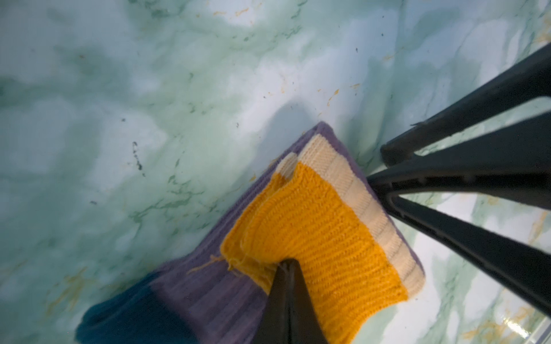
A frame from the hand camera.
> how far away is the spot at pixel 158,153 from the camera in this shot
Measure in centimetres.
8.9 centimetres
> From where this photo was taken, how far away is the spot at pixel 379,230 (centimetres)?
8.8 centimetres
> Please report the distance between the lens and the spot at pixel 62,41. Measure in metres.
0.078 metres
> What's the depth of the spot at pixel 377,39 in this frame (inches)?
4.2 inches
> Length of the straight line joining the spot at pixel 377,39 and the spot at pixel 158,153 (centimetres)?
12.5 centimetres
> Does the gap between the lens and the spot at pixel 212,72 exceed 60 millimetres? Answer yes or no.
yes
